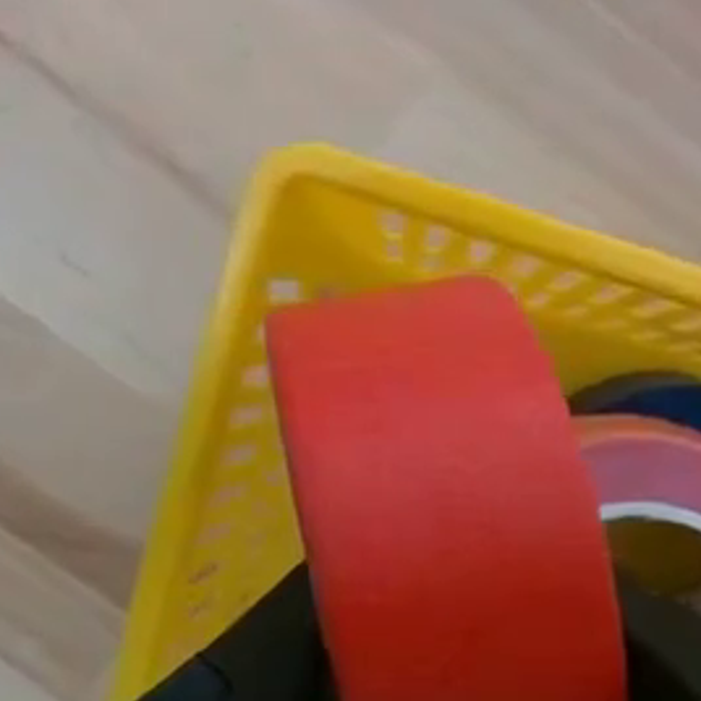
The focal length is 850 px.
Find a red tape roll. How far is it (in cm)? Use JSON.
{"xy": [440, 485], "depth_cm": 7.0}
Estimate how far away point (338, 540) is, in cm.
6.9
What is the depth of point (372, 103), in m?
0.168
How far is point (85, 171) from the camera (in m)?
0.173
